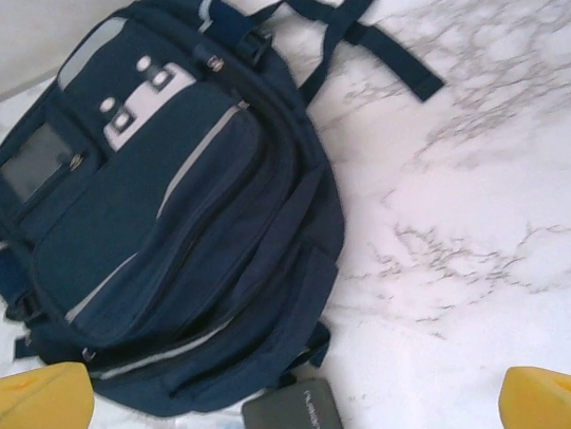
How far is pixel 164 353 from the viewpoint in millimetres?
297

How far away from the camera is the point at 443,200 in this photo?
0.320m

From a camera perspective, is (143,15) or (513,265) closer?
(513,265)

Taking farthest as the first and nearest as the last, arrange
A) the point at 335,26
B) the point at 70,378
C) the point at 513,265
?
the point at 335,26
the point at 513,265
the point at 70,378

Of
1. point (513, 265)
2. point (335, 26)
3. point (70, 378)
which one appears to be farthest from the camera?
point (335, 26)

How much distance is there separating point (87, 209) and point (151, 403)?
0.186 m

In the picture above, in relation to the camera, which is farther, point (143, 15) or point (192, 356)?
point (143, 15)

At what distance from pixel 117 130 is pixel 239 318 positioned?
0.241m

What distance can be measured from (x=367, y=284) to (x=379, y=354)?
5.4 centimetres

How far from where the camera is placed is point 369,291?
0.325 meters

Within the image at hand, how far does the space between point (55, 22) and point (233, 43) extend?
13.43 inches

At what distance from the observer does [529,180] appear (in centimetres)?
29.7

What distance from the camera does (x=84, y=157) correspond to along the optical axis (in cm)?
42.9

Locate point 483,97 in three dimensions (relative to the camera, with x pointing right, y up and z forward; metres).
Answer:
(0.161, 0.094, 0.329)

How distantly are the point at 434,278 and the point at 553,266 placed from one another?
0.260ft

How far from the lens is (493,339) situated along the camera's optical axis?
278 mm

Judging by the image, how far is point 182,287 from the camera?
32.0 centimetres

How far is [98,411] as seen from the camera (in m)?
0.408

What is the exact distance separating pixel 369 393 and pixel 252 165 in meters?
0.195

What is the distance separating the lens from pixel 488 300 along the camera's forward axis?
28.7cm

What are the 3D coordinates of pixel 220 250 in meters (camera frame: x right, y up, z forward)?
(-0.050, -0.028, 0.318)

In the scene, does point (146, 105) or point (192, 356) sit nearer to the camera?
point (192, 356)

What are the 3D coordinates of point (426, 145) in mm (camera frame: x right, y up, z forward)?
(117, 57, 339)
